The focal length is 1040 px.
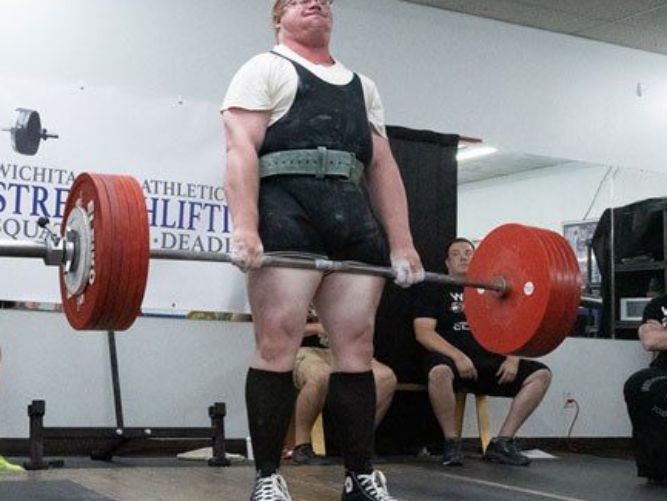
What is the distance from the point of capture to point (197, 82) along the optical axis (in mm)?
5067

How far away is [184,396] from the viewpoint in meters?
4.90

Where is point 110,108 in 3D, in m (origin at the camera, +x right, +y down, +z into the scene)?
(-1.04, -0.66, 4.80)

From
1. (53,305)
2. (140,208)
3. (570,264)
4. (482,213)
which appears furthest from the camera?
(482,213)

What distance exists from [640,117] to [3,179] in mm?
3871

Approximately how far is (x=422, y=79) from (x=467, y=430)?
6.31 feet

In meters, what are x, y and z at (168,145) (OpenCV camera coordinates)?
(-0.79, -0.50, 4.93)

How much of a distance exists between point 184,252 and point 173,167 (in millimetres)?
2545

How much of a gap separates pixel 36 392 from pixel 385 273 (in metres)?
2.56

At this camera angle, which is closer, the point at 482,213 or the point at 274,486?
the point at 274,486

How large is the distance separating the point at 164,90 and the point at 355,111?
256cm

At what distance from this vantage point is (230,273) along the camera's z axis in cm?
497

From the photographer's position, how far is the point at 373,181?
2.74m

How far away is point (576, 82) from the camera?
621 cm

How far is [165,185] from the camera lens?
4.89m

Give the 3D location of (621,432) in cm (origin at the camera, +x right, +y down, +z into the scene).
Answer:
(169, 107, 614)

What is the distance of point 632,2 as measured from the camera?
565cm

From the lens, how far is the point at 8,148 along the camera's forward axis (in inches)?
180

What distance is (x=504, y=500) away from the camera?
10.7 ft

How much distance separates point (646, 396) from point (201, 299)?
6.72 ft

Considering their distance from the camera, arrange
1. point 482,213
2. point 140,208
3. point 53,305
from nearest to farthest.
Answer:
point 140,208 < point 53,305 < point 482,213

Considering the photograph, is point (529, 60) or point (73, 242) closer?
point (73, 242)

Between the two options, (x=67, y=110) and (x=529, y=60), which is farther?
(x=529, y=60)
